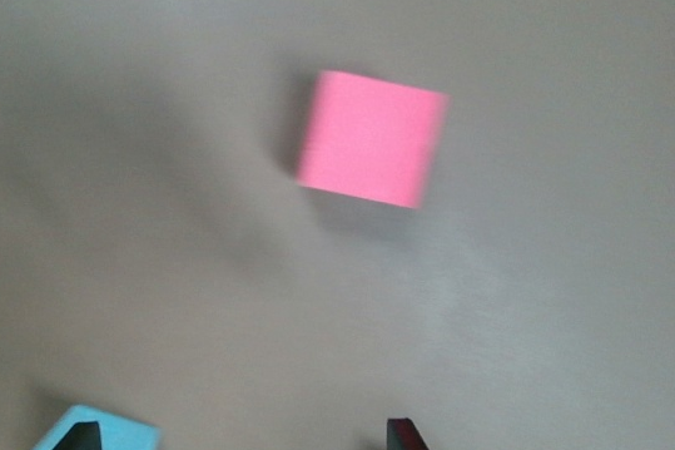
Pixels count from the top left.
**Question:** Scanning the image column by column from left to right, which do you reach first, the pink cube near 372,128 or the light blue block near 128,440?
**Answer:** The light blue block

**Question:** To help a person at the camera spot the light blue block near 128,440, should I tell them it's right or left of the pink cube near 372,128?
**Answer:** Left

